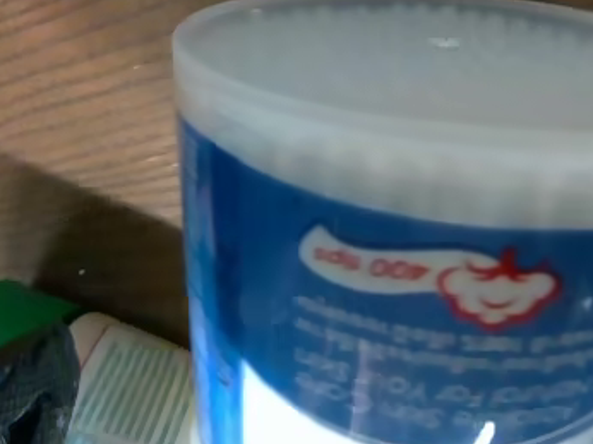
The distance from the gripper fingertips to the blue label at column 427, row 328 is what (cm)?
2.9 centimetres
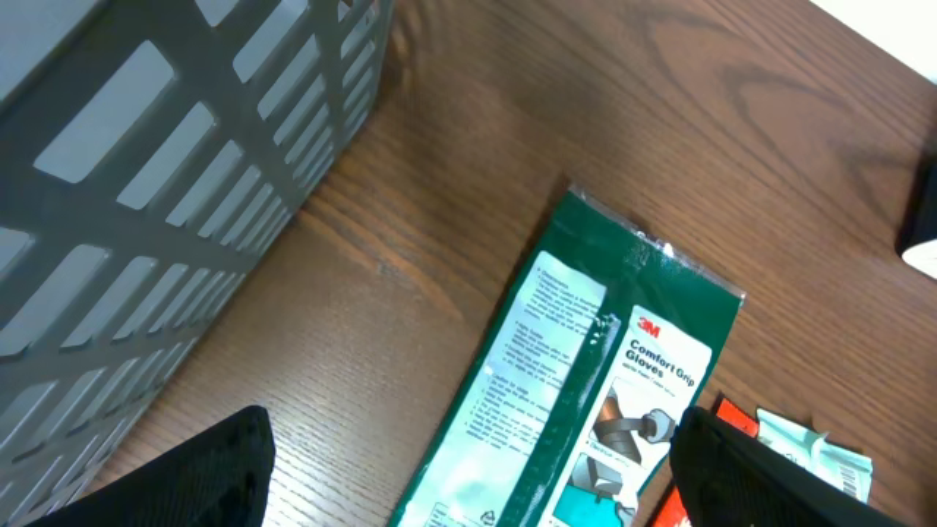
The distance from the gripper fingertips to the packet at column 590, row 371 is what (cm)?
20.3 centimetres
